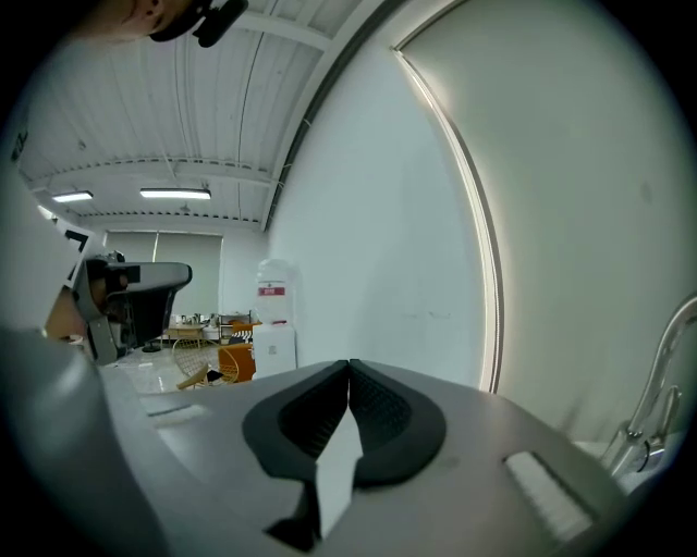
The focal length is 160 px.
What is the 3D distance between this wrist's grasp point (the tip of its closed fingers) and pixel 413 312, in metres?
0.272

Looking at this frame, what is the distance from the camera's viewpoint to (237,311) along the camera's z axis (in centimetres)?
328.3

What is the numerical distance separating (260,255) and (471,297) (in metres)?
4.223

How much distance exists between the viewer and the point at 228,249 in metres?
3.374

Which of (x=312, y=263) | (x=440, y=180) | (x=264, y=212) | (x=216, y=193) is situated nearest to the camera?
(x=440, y=180)

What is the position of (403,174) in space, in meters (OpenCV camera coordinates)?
(0.139, -0.263, 0.366)

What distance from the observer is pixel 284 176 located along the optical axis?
6.862 ft

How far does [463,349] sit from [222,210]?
169.90 inches

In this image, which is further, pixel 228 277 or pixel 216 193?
pixel 228 277

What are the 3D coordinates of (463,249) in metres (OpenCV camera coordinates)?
(0.201, -0.049, 0.252)

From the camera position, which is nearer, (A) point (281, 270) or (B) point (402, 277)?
(B) point (402, 277)

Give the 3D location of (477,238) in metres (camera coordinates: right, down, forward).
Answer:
(0.265, -0.080, 0.282)

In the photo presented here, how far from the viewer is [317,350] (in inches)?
30.63

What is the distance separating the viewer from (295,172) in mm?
1548

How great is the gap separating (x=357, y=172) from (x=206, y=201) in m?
3.650

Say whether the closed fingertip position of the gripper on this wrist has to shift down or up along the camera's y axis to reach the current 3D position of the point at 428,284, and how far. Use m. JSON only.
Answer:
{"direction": "up", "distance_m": 0.039}

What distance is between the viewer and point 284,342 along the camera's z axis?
104.6 cm

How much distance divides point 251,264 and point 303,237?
3227 millimetres

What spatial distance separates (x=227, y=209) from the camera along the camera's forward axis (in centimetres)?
291.5

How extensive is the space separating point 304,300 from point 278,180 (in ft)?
6.526

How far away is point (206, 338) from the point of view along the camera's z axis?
2.862 m

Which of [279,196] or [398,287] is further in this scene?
[279,196]

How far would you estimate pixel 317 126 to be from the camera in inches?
42.24

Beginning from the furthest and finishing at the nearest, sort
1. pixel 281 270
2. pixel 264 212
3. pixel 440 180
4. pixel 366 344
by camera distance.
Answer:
pixel 264 212, pixel 281 270, pixel 366 344, pixel 440 180

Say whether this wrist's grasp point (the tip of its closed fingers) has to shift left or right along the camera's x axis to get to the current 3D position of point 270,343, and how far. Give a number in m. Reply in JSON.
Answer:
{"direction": "left", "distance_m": 0.521}

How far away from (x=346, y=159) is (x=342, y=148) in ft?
0.365

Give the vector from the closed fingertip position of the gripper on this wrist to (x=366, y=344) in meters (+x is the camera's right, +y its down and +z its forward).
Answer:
(0.059, 0.145, 0.357)
